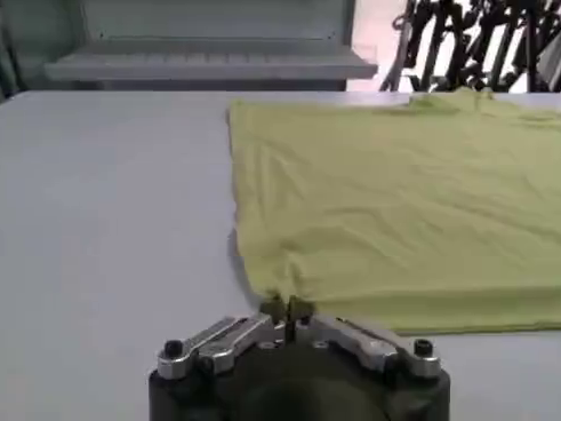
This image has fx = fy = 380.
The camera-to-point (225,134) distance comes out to 45cm.
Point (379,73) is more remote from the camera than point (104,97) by 93cm.
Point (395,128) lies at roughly 49cm from the camera.
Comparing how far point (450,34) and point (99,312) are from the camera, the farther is point (450,34).
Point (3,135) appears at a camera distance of 42cm.
